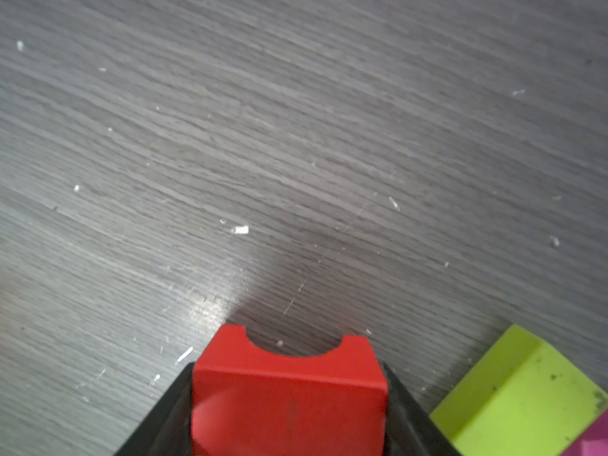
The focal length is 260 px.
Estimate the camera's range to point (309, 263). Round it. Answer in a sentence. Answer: The camera sees point (309, 263) at a depth of 10 cm.
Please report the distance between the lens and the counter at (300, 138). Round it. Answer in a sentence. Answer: The counter at (300, 138) is at a depth of 10 cm.
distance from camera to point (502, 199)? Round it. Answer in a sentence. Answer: From where the picture was taken, point (502, 199) is about 10 cm away.
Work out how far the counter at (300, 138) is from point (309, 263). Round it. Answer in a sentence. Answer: The vector from the counter at (300, 138) to point (309, 263) has a length of 5 cm.
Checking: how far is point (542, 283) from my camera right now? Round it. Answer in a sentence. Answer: Looking through the camera, point (542, 283) is about 10 cm away.
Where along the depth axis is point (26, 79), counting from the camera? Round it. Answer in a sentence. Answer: The distance between the lens and point (26, 79) is 10 cm.
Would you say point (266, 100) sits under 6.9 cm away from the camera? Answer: no
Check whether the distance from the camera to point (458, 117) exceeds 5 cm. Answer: yes
